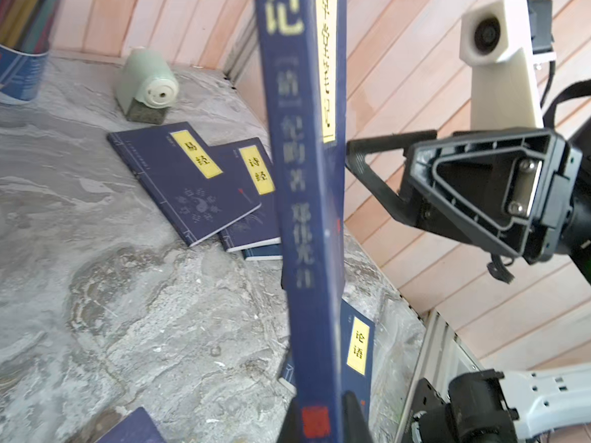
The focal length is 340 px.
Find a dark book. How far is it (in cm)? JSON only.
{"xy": [252, 231], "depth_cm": 49.6}
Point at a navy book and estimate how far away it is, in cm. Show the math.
Pixel: (201, 189)
Edges: (156, 127), (229, 224)
Span in pixels = sqrt((229 - 156)^2 + (224 - 127)^2) = 121 px
Actual span: about 17.8 cm
Depth = focal length * actual span / span in pixels = 340 * 17.8 / 121 = 50.0 cm
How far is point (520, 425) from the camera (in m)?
0.41
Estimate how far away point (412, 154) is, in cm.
16.4
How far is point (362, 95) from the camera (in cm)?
73.0
